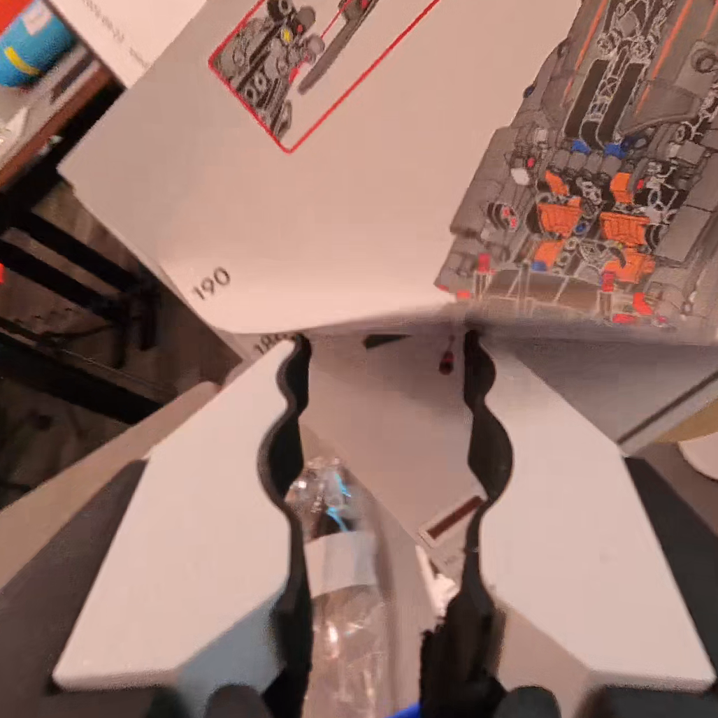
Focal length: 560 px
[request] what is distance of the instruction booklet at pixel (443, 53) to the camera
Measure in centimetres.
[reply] Roughly 16.6 centimetres
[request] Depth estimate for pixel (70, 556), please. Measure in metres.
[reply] Roughly 0.076 metres
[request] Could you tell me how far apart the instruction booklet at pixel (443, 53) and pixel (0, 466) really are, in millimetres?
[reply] Roughly 3032 millimetres
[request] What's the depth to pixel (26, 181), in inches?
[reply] Roughly 69.0 inches
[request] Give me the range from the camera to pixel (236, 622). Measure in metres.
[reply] Roughly 0.066 metres
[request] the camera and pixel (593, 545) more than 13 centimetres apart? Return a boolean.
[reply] False
